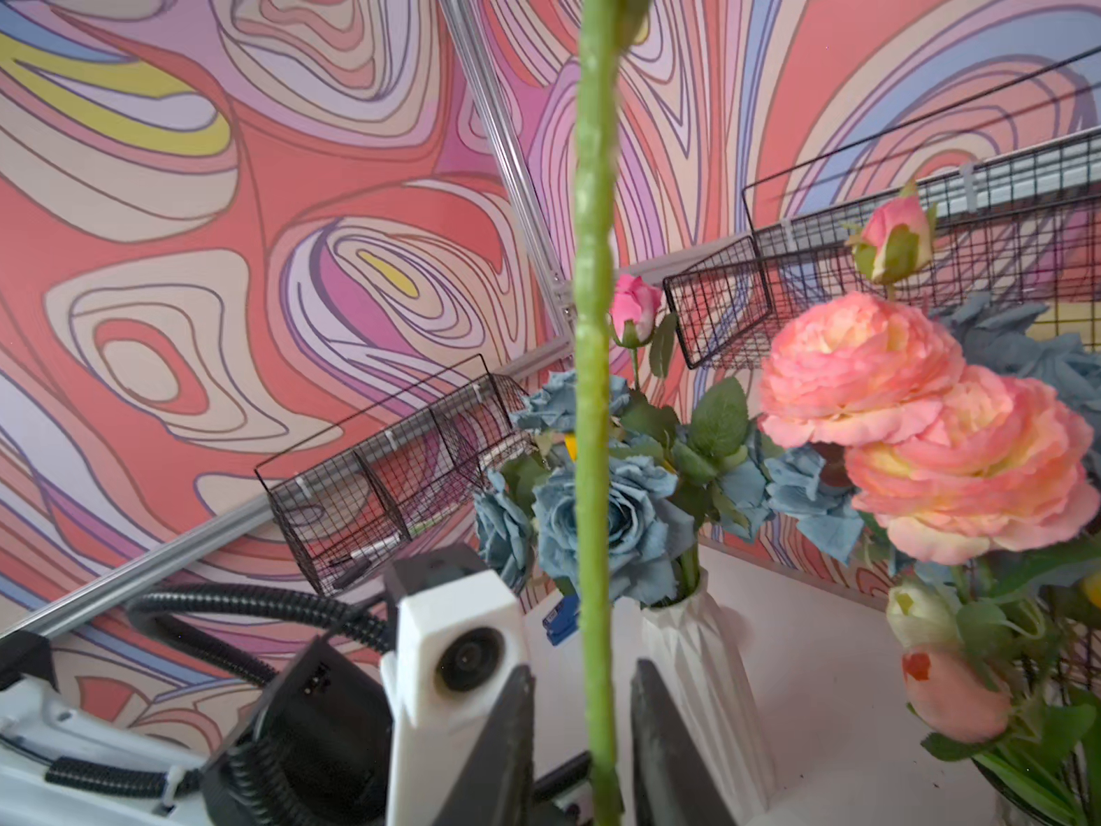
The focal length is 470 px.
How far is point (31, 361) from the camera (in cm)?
51.4
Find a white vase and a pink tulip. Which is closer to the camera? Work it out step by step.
White vase: pixel (690, 648), depth: about 39.6 cm
Pink tulip: pixel (960, 709), depth: about 19.7 cm
Compare the depths: 19.7 < 39.6
Answer: pink tulip
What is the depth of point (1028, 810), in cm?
23.5
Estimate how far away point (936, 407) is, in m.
0.175
